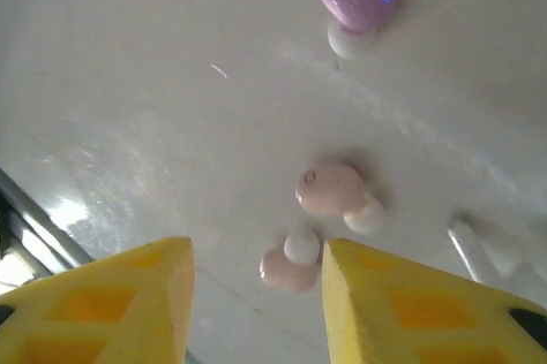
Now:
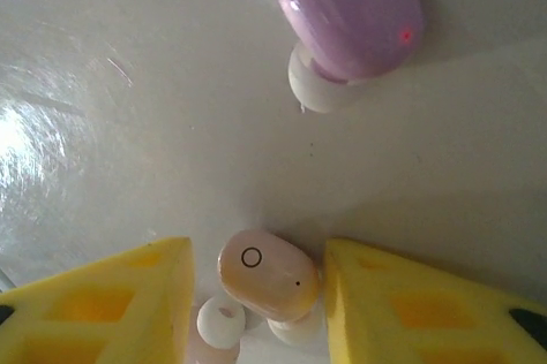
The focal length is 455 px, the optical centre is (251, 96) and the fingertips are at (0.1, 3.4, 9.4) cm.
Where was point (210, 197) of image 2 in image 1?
[286, 150]
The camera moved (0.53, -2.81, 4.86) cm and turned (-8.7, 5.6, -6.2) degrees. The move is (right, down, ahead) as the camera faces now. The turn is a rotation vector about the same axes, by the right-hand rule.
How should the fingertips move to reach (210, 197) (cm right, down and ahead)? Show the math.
In image 1: (286, 150)
Lens distortion: small
Corrected for the turn = (286, 150) rotated by (8.7, -5.6, 6.2) degrees = (239, 82)
Parallax in y = 82 - 197 = -115 px
Pixels from centre = 82 - 96 = -14 px
Depth = (focal length * move down - pixels from centre * move ahead) / parallax = (455 * (-2.81) - (-14) * 4.86) / (-115) = (-1278.55 - (-68.04)) / (-115) = -1210.51 / (-115) = 10.5 cm
Right of the camera = (x - centre x) * depth / focal length = (210 - 251) * 10.5 / 455 = -0.9 cm
Down from the camera = (y - centre y) * depth / focal length = (197 - 96) * 10.5 / 455 = 2.3 cm
From the fingertips = (right, down, depth) - fingertips = (-0.9, 2.3, 10.5) - (0.1, 3.4, 9.4) = (-1.0, -1.1, 1.1) cm
Between the fingers? maybe
